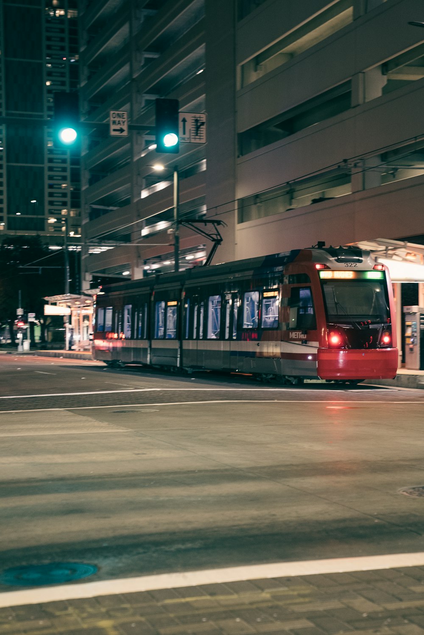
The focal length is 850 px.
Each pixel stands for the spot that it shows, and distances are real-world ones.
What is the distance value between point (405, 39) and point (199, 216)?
98.8 feet

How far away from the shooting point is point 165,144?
1634 centimetres

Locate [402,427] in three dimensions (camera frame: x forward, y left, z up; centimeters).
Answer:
(1310, -294, -170)

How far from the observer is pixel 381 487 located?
813 centimetres

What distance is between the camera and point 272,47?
41156 millimetres

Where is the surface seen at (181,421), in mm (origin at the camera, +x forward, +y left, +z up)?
(14203, 514, -1730)

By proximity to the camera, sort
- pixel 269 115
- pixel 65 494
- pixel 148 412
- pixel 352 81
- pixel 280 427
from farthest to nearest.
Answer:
pixel 269 115
pixel 352 81
pixel 148 412
pixel 280 427
pixel 65 494

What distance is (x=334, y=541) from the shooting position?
599 cm

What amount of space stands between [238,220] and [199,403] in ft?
91.5

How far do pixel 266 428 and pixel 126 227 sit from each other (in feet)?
195

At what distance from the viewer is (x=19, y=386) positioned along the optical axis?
79.2 ft

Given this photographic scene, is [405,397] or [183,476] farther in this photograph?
[405,397]

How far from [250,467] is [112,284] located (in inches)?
1075

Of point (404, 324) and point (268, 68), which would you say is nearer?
point (404, 324)

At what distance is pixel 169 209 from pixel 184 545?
186 feet

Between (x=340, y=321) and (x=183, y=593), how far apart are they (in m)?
16.8

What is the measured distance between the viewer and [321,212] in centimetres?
3578

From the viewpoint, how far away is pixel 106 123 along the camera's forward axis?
58.2 feet

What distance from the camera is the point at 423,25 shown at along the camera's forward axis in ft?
67.0

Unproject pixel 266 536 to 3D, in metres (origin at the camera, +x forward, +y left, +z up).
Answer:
(6.15, -0.39, -1.58)

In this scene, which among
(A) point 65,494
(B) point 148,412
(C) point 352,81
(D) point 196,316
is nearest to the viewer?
(A) point 65,494

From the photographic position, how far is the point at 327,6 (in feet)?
116

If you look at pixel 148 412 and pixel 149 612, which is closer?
pixel 149 612
